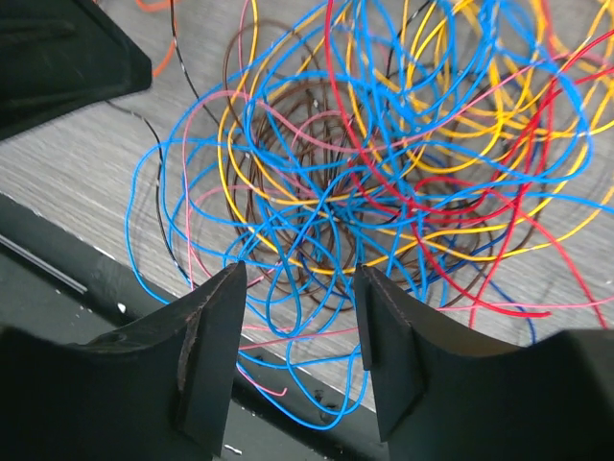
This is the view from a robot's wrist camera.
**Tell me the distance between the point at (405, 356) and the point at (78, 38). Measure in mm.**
132 mm

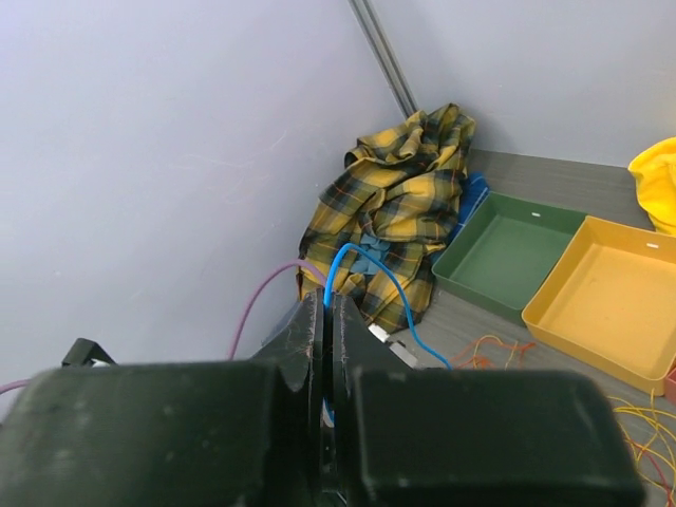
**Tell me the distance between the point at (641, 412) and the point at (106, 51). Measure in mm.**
883 mm

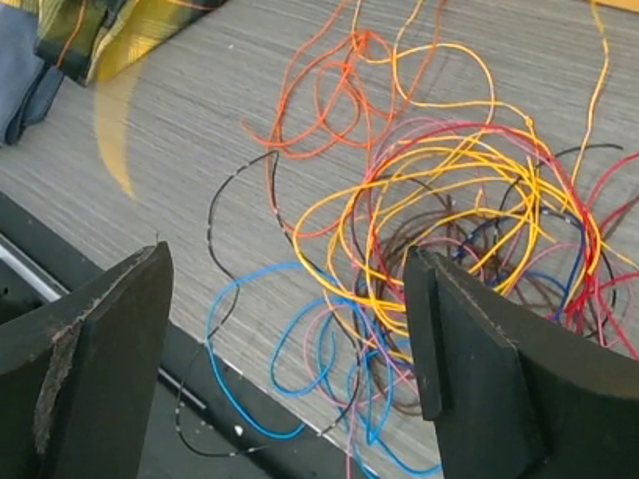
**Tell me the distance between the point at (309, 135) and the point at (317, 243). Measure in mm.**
83 mm

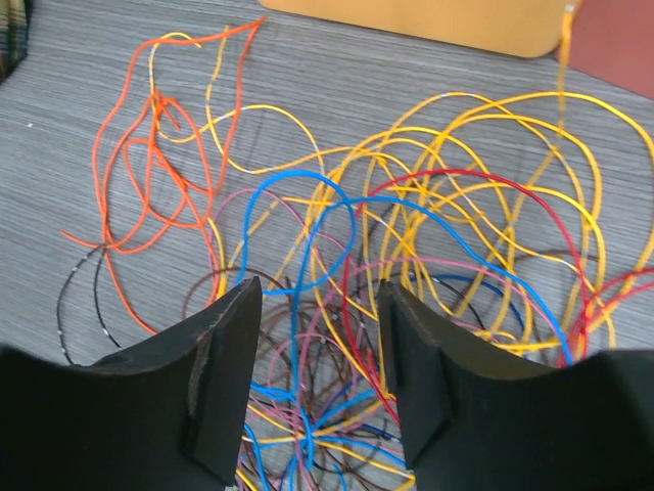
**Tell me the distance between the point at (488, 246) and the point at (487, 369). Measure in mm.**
149 mm

